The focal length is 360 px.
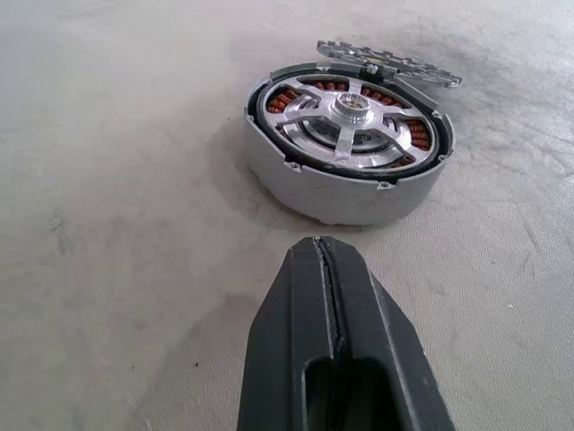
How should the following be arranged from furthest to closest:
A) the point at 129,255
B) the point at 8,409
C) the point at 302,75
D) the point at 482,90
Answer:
the point at 482,90 → the point at 302,75 → the point at 129,255 → the point at 8,409

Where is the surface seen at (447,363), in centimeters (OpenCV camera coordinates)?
(4.6, 4.2, 10.0)

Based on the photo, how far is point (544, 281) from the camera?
0.125 m

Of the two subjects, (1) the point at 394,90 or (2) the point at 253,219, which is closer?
(2) the point at 253,219

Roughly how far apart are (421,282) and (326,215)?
0.039 meters

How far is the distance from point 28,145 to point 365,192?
14.0cm

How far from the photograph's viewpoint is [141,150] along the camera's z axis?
0.500 feet

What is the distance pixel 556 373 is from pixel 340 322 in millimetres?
85

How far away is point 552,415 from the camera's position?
0.308 ft

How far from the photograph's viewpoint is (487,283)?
121 millimetres

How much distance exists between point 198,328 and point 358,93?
12.7 centimetres

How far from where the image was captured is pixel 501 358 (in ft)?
0.339

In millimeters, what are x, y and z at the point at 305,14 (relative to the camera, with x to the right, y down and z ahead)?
(15, -164, 284)

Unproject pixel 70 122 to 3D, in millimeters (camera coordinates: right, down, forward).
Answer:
(-99, -43, 160)

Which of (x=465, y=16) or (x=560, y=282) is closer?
(x=560, y=282)

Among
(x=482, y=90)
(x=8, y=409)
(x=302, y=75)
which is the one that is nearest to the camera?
(x=8, y=409)

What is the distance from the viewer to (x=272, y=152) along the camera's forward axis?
13.1 centimetres

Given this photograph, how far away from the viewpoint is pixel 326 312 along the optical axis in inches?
2.50

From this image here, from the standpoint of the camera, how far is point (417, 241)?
0.131m

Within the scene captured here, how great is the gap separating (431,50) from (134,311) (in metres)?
0.269

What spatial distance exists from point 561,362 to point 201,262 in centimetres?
11.5

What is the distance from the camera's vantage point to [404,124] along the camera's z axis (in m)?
0.159

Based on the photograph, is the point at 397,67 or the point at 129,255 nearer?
the point at 129,255
